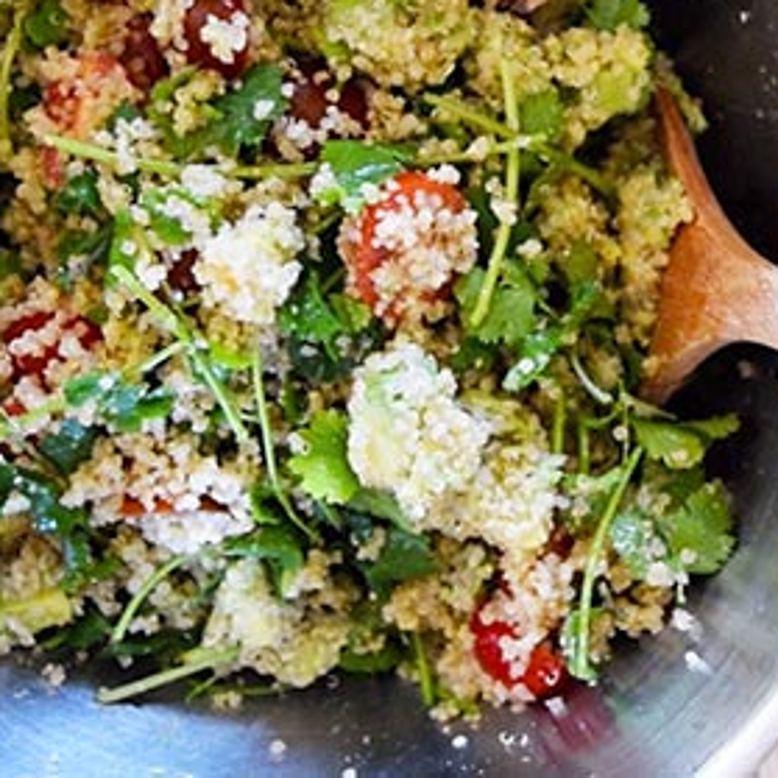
Depth estimate for the red tomato piece at <405, 243>, please. I need it in inches.
Answer:
22.3in.
Tell me how far into the scene pixel <706, 296> sits, measured from the camera. I need it in inches.
Answer:
22.8in.
Between the red tomato piece at <405, 243> and pixel <241, 121>, what's the distance, in inches?
Answer:
1.6in.
